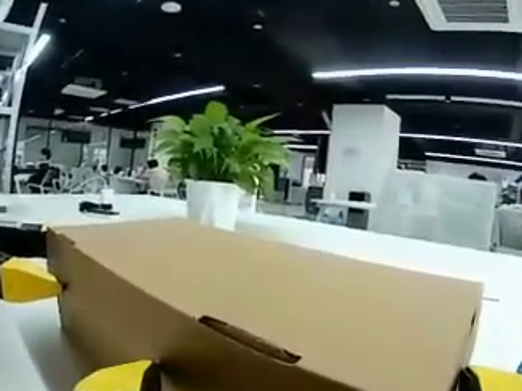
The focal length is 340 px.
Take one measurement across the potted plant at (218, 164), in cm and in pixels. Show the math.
Physical span ≈ 29.0 cm
Opposite edges: (181, 179), (282, 141)
Span in pixels = sqrt((282 - 181)^2 + (179 - 141)^2) = 108 px
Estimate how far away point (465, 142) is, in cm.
527.3
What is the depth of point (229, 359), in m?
0.096
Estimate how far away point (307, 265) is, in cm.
18.5
